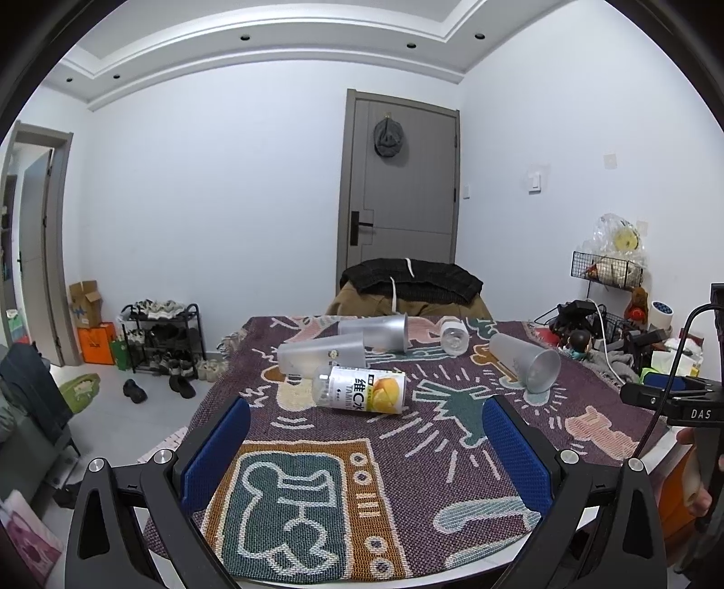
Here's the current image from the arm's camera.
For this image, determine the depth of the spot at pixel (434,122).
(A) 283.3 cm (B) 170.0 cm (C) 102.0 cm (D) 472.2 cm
(B) 170.0 cm
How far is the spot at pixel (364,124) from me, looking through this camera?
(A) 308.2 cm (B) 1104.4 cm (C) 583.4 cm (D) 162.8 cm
(D) 162.8 cm
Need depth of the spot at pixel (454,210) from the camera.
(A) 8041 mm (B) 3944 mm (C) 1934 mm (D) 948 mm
(C) 1934 mm
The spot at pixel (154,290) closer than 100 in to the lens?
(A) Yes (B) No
(A) Yes
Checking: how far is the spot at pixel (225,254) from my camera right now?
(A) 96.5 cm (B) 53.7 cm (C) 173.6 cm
(C) 173.6 cm
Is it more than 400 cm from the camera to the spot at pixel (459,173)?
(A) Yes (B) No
(B) No
